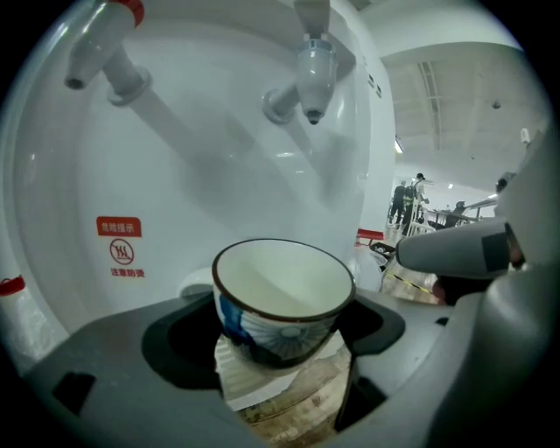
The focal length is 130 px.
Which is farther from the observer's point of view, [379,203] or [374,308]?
[379,203]

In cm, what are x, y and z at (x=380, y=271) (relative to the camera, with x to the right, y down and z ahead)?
(33.3, 15.8, 36.2)

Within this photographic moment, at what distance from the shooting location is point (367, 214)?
28.56 inches

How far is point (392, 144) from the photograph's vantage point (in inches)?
30.80

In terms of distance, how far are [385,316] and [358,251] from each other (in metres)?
0.330

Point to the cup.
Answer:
(282,297)

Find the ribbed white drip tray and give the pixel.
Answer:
(239,378)

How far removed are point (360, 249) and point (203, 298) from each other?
38.4cm

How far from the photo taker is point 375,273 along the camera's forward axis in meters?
0.358

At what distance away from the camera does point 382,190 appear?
797 mm

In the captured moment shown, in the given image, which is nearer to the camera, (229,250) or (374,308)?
(374,308)

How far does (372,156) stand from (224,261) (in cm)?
88.8

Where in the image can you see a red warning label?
[117,228]

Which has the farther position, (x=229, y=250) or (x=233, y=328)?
(x=229, y=250)

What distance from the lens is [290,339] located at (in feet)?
0.168

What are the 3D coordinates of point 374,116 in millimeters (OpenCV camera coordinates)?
(575, -657, 567)

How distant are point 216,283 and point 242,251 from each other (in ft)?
0.119

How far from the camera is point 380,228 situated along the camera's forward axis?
944 mm

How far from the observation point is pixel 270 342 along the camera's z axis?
0.173ft

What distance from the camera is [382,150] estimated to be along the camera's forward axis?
2.257 feet
